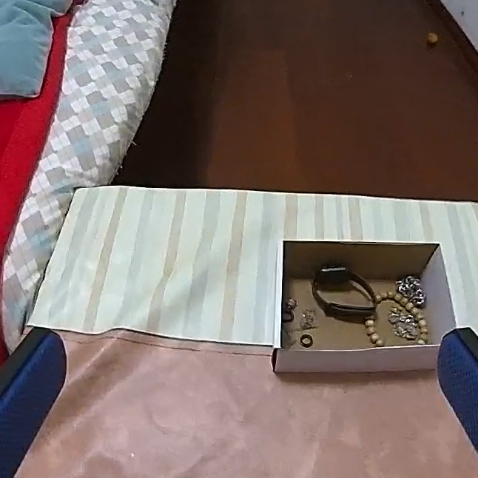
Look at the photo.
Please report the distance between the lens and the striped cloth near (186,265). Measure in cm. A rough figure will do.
52 centimetres
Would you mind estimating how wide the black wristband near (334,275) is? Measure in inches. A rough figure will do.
3 inches
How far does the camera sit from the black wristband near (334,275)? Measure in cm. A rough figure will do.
49 centimetres
